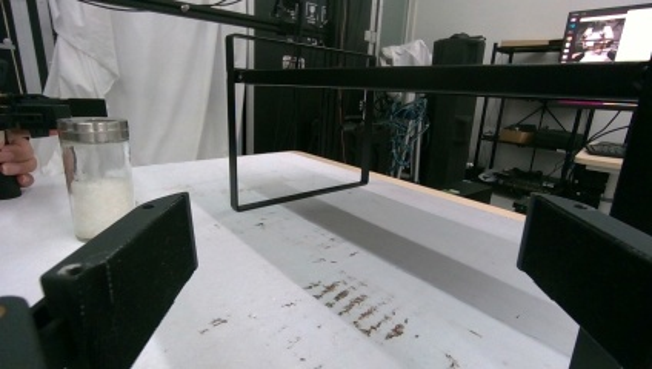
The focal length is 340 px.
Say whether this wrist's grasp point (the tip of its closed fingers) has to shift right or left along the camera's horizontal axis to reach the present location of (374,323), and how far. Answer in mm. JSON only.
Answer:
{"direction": "right", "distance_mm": 20}

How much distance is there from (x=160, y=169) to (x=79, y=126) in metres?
0.274

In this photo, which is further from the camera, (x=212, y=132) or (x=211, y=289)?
(x=212, y=132)

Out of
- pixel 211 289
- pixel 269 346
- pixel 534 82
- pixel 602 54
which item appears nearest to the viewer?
pixel 534 82

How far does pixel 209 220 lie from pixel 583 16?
5.205 feet

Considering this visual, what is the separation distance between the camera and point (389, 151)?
2164 millimetres

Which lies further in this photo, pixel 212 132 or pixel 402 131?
pixel 402 131

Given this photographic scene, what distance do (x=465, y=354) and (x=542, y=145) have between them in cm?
294.1

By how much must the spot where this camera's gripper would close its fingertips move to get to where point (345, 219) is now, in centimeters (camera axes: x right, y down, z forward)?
(1.2, 3.1, 24.6)

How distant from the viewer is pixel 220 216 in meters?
0.348

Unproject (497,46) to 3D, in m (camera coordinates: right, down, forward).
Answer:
(1.352, -1.079, 2.610)

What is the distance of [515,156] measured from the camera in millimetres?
2915

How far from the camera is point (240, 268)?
251mm

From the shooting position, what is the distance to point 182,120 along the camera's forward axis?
1.343 meters

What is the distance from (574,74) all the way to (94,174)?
31.3 cm

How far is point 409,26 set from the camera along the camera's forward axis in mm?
3036

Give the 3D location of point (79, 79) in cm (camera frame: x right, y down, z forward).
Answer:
(-78.8, -33.6, 106.2)

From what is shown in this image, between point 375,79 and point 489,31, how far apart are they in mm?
3065

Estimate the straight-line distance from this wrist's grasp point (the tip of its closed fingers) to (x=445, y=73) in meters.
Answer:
0.113

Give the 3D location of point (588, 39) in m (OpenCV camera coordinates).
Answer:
(0.994, -0.549, 1.256)

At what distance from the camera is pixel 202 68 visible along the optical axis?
1.333m

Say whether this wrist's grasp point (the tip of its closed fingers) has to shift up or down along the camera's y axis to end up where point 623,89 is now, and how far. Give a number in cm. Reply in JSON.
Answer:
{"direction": "up", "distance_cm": 4.2}

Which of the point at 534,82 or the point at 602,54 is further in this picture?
the point at 602,54

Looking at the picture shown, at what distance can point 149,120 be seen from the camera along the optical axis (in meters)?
1.274

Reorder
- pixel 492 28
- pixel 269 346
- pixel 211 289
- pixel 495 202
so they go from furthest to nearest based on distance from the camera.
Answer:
pixel 492 28 > pixel 495 202 > pixel 211 289 > pixel 269 346

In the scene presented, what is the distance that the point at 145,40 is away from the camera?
1.192m

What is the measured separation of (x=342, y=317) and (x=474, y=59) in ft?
7.676
